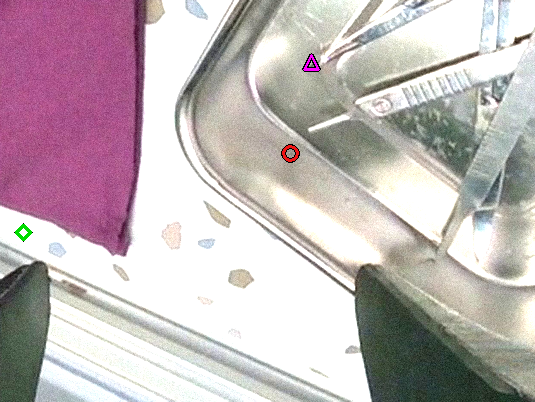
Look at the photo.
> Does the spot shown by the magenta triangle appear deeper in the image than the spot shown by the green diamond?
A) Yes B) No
B) No
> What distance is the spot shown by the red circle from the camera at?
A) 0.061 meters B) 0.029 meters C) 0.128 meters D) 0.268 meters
D) 0.268 meters
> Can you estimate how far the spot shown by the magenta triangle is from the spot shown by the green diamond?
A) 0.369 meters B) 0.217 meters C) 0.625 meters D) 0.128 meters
B) 0.217 meters
